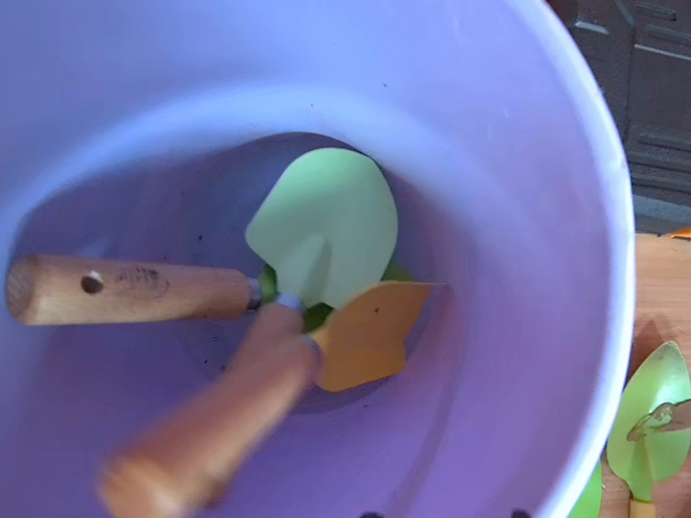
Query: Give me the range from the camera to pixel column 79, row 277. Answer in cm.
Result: Around 17.3 centimetres
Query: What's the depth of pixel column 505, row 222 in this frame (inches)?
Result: Around 7.0 inches
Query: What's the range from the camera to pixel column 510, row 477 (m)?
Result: Around 0.137 metres
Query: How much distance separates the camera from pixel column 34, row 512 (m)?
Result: Around 0.151 metres
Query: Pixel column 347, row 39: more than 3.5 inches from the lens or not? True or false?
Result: True
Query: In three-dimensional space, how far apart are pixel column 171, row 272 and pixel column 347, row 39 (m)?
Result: Around 0.109 metres
